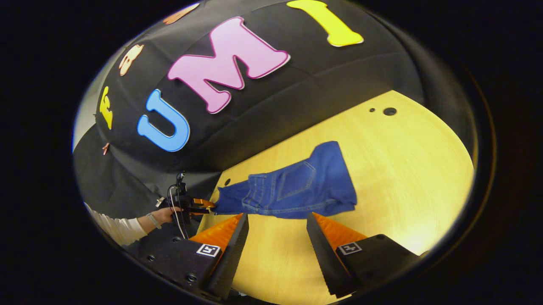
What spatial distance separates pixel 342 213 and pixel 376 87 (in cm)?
57.3

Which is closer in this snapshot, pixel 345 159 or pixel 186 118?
pixel 345 159

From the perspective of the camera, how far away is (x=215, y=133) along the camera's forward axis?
0.569 meters

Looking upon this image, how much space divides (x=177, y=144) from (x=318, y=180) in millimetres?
690

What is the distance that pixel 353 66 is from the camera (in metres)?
0.323

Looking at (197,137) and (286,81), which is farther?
(197,137)

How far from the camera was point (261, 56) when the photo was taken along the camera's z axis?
0.326 m

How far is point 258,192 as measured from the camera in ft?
1.458

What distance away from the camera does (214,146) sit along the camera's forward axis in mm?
639

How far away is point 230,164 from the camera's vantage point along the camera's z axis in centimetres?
78.2

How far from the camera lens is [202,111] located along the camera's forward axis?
18.69 inches

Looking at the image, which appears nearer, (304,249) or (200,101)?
(304,249)

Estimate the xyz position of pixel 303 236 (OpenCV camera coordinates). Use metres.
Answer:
(0.076, 0.220, 0.268)

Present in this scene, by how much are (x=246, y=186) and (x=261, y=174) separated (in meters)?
0.132

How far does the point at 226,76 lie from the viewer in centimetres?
37.4

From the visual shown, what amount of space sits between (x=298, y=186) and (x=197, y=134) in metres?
0.516

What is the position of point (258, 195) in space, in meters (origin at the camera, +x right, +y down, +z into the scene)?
(-0.046, 0.151, 0.439)

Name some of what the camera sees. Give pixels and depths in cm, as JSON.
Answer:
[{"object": "jeans", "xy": [297, 190], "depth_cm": 36.2}]
